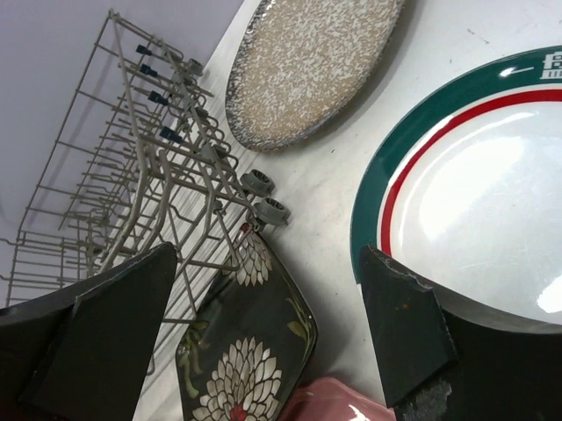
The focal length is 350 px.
Looking at this frame, how far are the fingertips from the teal-rimmed plate at (459, 199)?
148 mm
